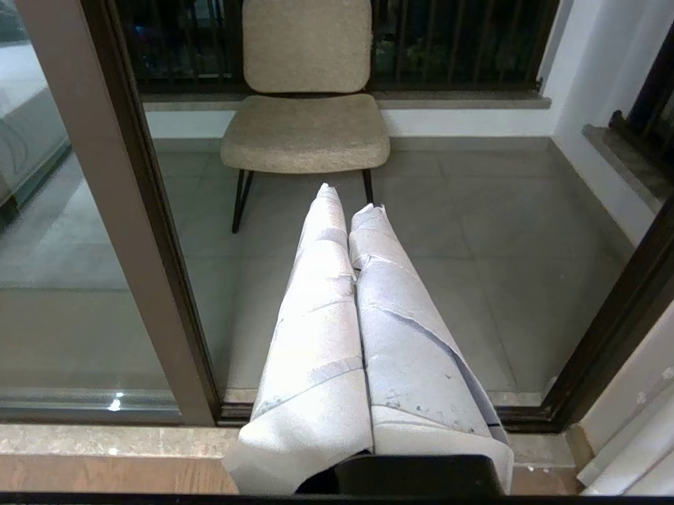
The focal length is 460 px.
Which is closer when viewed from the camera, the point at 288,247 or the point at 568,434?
the point at 568,434

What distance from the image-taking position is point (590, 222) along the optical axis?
1875mm

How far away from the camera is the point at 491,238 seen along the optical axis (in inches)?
71.43

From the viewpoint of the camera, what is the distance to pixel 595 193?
1920 mm

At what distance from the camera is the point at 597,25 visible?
1.90 metres

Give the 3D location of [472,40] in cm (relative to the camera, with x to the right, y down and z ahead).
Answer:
(59.9, -94.0, 206.2)

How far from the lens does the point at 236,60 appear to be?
2.13m

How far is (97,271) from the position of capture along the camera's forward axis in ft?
2.59

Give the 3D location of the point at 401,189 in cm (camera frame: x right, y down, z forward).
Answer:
(28.3, -27.3, 203.0)

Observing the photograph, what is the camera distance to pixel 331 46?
72.68 inches

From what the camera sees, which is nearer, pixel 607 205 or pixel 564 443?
pixel 564 443

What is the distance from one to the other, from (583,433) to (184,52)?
213.5 centimetres

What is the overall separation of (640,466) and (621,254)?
1.11m

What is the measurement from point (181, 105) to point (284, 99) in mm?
568

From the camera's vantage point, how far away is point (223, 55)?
2.12m

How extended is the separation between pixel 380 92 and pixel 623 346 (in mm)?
1611

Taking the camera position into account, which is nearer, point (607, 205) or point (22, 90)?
point (22, 90)

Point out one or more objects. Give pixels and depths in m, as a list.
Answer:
- door (152,231): 0.713 m
- stone sill (34,438): 1.109 m
